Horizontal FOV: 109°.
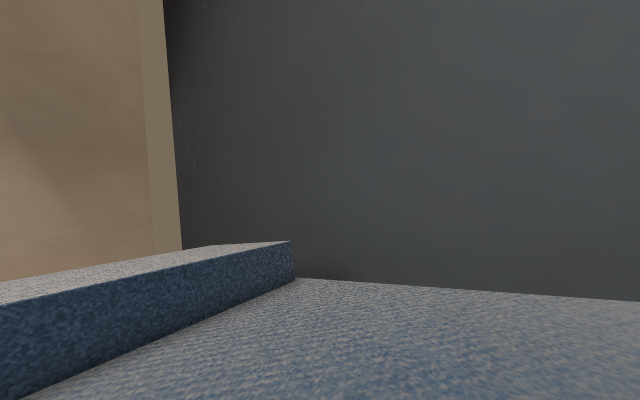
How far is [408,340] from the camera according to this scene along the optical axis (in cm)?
20.5

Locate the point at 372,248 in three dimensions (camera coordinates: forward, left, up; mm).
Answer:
(556, -127, -117)

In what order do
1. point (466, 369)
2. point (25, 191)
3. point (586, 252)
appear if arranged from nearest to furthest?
point (466, 369) → point (586, 252) → point (25, 191)

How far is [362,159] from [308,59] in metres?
0.35

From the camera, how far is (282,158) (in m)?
0.74

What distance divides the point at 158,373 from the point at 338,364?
160mm

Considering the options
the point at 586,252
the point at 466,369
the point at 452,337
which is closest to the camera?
the point at 466,369

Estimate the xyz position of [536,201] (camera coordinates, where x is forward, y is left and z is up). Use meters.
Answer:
(0.381, -0.359, -0.002)

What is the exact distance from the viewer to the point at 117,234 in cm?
158.3

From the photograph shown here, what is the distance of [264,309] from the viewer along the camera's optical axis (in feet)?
1.07

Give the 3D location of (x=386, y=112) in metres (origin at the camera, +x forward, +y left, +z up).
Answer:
(0.531, -0.153, 0.202)

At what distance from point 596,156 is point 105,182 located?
2.25 meters

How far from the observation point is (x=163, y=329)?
0.28 m

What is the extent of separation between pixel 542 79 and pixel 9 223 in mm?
2233

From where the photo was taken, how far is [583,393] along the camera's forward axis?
13.1cm

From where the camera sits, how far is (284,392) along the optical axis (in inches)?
6.36

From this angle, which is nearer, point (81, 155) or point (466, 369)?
point (466, 369)

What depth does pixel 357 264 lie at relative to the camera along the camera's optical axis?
22.86 inches

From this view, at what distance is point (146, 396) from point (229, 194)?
2.606 feet

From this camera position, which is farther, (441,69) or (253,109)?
(253,109)

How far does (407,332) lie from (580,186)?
14.64 inches

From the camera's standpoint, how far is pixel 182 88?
1.15m

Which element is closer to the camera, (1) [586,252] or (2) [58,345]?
(2) [58,345]
